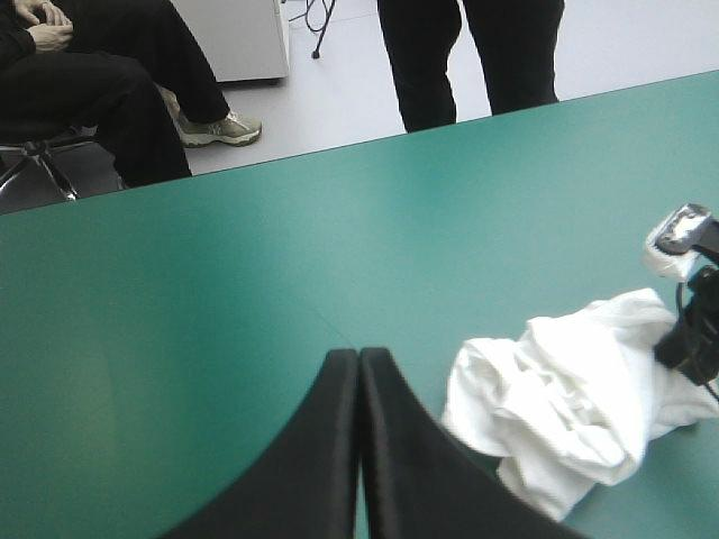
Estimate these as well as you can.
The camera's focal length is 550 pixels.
Tell me the depth offset from the surface at (457,158) to the surface at (162,111). Answer: 75.5cm.
The T-shirt at (562,417) is how far from the camera? Answer: 40.5cm.
How far is the surface at (531,134) from me, looking through this camera? Answer: 74.7cm.
